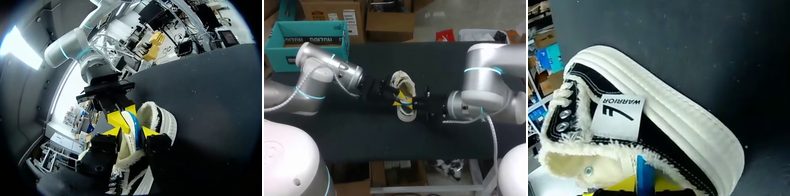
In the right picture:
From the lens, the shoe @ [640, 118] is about 10.5 cm away.
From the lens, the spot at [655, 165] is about 8.7 cm away.
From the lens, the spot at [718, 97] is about 9.8 cm away.
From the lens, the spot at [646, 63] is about 13.8 cm away.
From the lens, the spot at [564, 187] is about 249.5 cm away.
